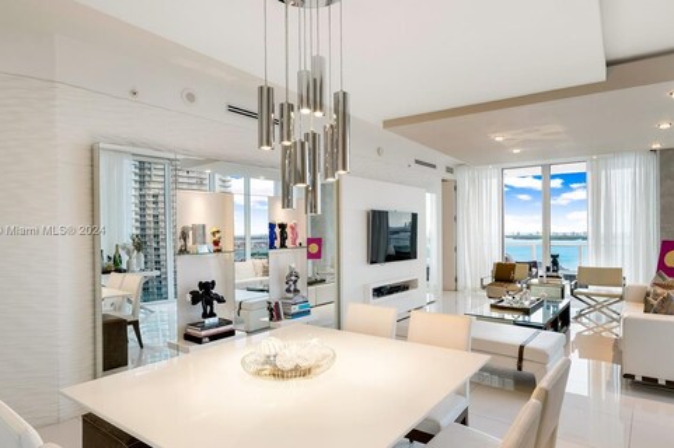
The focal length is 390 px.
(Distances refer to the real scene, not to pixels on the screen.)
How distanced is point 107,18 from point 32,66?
2.24 ft

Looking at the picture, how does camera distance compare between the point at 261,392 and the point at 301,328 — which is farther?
the point at 301,328

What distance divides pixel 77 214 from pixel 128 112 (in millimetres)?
925

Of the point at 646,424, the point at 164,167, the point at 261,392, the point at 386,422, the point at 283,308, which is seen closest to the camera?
the point at 386,422

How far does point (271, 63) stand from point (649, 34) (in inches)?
115

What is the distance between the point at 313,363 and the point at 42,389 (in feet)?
7.75

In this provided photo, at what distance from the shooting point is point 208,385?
1.83 meters

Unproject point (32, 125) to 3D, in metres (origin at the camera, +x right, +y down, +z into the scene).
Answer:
(-2.15, -0.70, 3.06)

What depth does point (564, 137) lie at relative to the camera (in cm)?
509

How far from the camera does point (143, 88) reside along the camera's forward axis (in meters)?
3.55

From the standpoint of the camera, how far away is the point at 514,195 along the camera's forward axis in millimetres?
8177

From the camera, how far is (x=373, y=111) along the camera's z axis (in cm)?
451

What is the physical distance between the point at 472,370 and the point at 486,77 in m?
2.60

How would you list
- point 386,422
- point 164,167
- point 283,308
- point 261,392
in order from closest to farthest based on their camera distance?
point 386,422 < point 261,392 < point 164,167 < point 283,308

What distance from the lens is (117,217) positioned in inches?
132

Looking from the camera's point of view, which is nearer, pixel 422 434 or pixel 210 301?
pixel 422 434

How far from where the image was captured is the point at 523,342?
324cm

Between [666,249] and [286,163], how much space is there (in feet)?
19.7

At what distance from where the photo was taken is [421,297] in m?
6.87

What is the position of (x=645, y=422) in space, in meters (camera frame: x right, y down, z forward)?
(2.26, 1.45, 2.65)

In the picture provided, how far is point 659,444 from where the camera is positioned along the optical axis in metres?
2.36

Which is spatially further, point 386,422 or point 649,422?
point 649,422

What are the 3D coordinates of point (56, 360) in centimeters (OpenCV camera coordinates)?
(-205, 102, 311)
